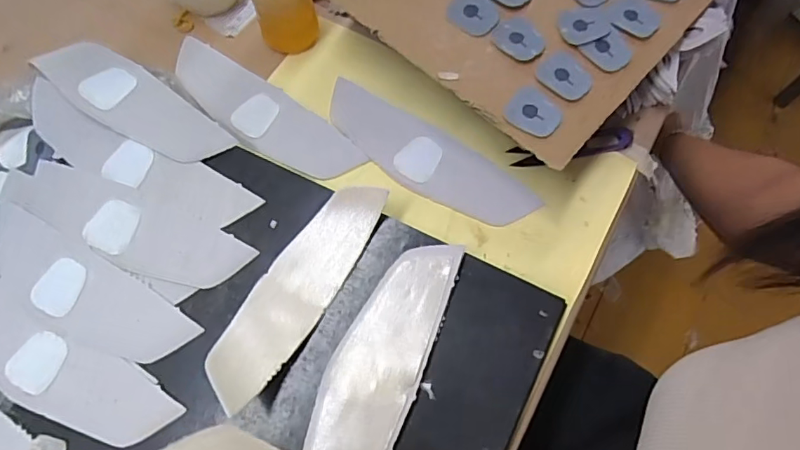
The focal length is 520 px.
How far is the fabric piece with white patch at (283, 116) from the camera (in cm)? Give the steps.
Endpoints: (180, 48), (367, 162)
Actual span ~ 18.9 cm
Span in the image = sqrt((367 - 180)**2 + (162 - 48)**2) = 219 px
Distance = focal length * actual span / span in the image = 520 * 18.9 / 219 = 44.9 cm
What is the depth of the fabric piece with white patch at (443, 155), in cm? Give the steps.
Endpoints: (332, 94), (535, 211)
Actual span ~ 19.5 cm
Span in the image = sqrt((535 - 332)**2 + (211 - 94)**2) = 234 px
Distance = focal length * actual span / span in the image = 520 * 19.5 / 234 = 43.3 cm
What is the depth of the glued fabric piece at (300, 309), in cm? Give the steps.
Endpoints: (375, 187), (223, 409)
Actual span ~ 18.4 cm
Span in the image = sqrt((375 - 223)**2 + (409 - 187)**2) = 269 px
Distance = focal length * actual span / span in the image = 520 * 18.4 / 269 = 35.6 cm
